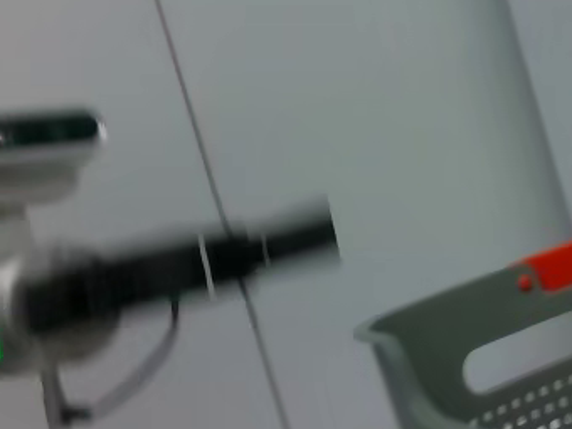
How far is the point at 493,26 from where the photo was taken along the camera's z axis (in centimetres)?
97.2

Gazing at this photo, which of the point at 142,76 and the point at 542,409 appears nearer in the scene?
the point at 542,409

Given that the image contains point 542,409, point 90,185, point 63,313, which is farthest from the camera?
point 90,185

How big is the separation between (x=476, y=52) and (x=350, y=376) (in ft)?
1.08

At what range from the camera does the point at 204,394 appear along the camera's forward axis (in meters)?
0.88

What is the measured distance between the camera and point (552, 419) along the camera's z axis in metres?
0.61

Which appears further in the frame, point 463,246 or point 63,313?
point 463,246

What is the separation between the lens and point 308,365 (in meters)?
0.91

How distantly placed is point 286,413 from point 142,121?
0.921 ft

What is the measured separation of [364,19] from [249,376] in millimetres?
338

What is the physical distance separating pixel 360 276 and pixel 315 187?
0.09 m

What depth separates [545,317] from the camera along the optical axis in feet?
2.01

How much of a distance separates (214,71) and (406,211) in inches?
8.62

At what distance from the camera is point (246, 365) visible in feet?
2.93

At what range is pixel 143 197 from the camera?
0.87m

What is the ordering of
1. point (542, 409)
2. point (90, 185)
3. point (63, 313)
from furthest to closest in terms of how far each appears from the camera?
point (90, 185) → point (542, 409) → point (63, 313)

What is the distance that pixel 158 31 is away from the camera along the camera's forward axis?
87.9cm

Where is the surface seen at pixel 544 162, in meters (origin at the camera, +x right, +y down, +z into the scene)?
(0.253, -0.051, 0.984)

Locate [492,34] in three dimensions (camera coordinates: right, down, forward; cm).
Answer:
(20.0, -17.5, 97.2)

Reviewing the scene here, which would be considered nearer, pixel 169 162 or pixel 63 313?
pixel 63 313

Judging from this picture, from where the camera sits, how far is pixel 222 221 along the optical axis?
891 mm

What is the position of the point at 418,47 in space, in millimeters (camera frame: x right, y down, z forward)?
(125, -158, 950)

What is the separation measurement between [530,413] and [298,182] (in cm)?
36.3
